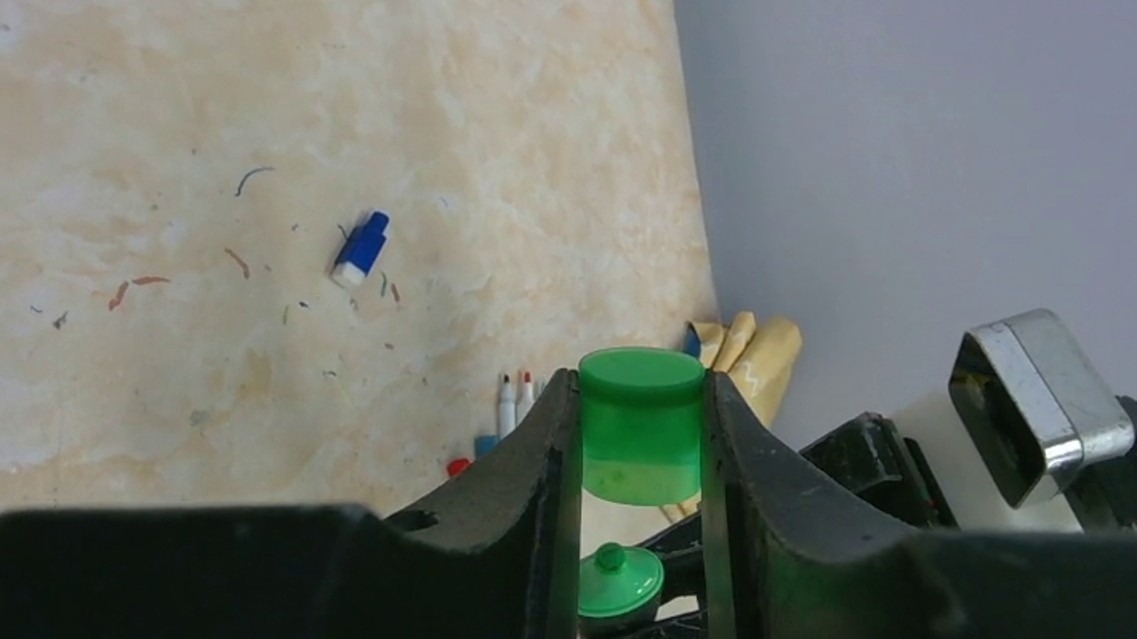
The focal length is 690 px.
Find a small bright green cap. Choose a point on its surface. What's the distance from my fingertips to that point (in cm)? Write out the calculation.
Where the fingertips would meet: at (643, 386), depth ≈ 14.9 cm
Small bright green cap: at (620, 572), depth ≈ 17.5 cm
Forward = object depth - fingertip depth = 17.5 - 14.9 = 2.6 cm
Right of the fingertips ≈ -0.6 cm
Down from the fingertips ≈ 5.1 cm
Total distance = √(forward² + right² + down²) = √(2.6² + (-0.6)² + 5.1²) = 5.8 cm
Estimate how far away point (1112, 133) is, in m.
0.539
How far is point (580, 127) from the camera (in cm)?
50.4
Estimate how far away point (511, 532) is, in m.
0.067
